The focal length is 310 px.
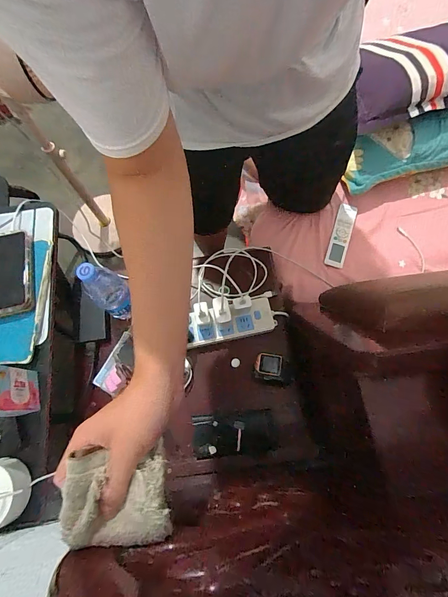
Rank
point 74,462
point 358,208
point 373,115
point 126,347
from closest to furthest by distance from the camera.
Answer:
point 74,462 < point 126,347 < point 373,115 < point 358,208

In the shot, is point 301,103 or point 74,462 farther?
point 301,103

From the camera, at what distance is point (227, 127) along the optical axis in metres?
0.499

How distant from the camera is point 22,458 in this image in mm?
494

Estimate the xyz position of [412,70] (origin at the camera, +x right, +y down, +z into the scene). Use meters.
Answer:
(0.421, -0.509, 0.695)

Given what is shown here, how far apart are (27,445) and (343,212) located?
0.870m

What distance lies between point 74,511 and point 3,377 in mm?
297

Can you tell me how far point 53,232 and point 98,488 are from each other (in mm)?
525

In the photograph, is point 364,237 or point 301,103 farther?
point 364,237

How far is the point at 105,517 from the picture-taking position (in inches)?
10.55

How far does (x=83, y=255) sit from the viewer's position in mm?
1309

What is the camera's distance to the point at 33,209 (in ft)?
2.143

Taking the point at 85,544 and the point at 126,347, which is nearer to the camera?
the point at 85,544

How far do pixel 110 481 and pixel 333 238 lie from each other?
760mm

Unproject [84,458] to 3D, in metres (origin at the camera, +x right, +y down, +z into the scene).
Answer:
(-0.116, 0.133, 0.262)

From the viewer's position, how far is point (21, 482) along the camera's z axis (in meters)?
0.456

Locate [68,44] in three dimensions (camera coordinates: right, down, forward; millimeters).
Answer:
(-105, -173, 212)

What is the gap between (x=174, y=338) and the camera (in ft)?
1.072

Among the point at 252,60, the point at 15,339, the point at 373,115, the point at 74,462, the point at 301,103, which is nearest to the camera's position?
the point at 74,462

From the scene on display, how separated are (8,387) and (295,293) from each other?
0.607 meters

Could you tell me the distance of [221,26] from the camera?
0.247 m

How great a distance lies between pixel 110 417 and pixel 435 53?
3.171ft

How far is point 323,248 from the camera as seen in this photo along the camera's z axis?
0.832 meters
